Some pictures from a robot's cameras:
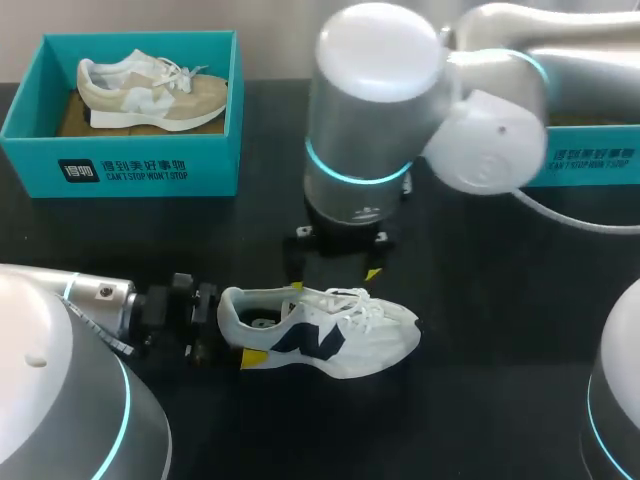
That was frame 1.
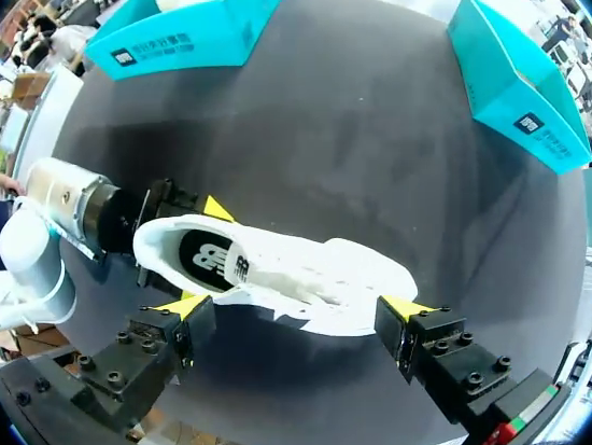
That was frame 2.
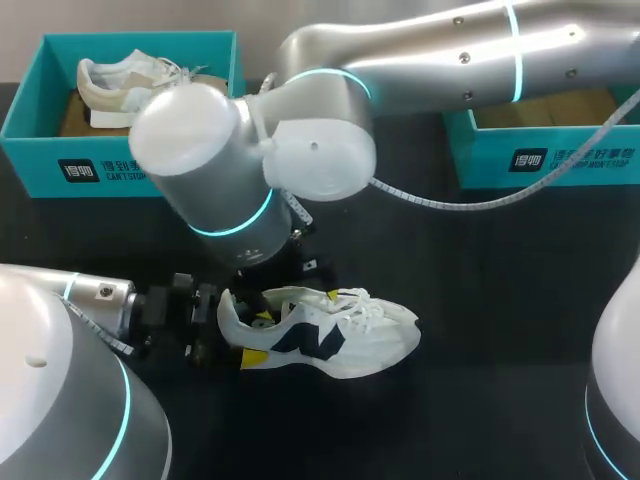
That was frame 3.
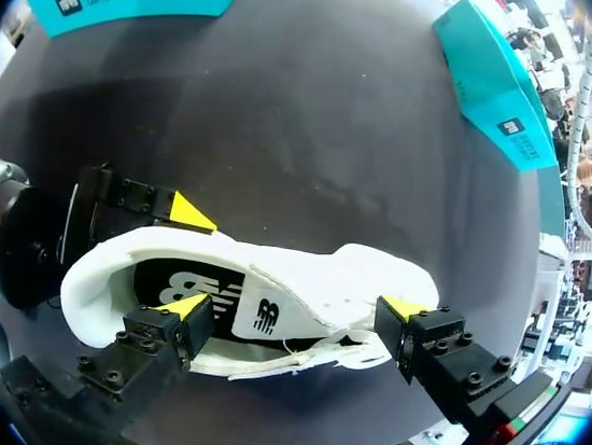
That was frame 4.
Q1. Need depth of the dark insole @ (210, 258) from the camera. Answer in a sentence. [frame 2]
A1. I'd say 23.4 centimetres.

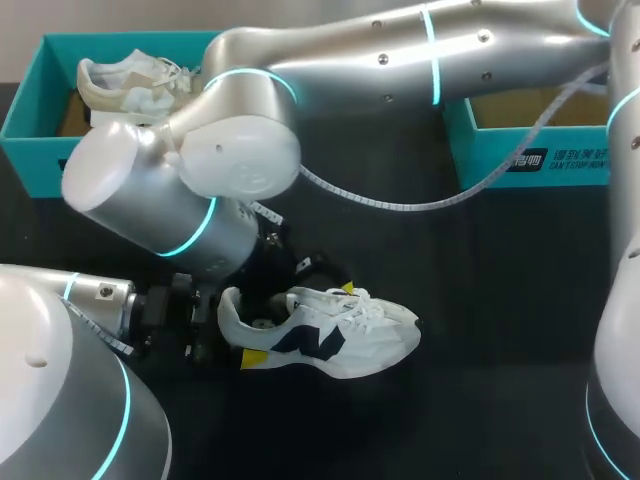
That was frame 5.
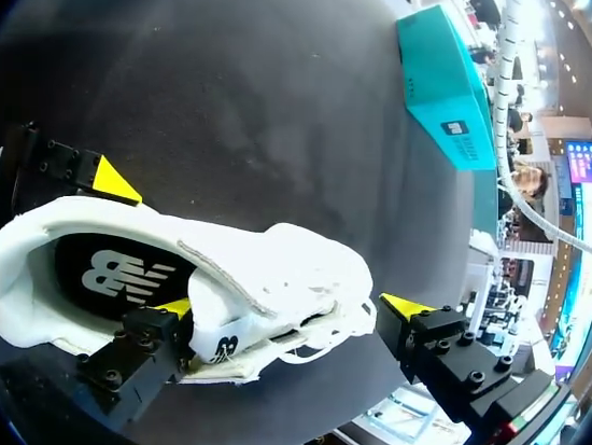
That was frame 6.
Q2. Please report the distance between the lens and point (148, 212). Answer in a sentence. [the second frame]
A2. I'd say 22.1 centimetres.

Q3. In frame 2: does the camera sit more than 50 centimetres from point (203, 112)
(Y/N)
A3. N.

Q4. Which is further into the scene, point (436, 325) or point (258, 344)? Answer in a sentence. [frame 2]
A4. The more distant is point (258, 344).

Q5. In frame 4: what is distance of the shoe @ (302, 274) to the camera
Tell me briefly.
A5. Close to 10.2 centimetres.

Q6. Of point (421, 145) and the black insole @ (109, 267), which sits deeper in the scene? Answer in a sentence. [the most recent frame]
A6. The more distant is point (421, 145).

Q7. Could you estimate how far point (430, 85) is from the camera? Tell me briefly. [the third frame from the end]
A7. Maybe 27.1 centimetres.

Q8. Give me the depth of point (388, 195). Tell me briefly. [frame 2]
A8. Around 27.6 centimetres.

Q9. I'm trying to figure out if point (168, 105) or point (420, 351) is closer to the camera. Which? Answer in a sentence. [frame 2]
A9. Point (420, 351) is the nearer one.

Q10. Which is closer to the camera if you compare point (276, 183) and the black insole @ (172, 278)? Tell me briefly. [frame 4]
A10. The black insole @ (172, 278), by the look of it.

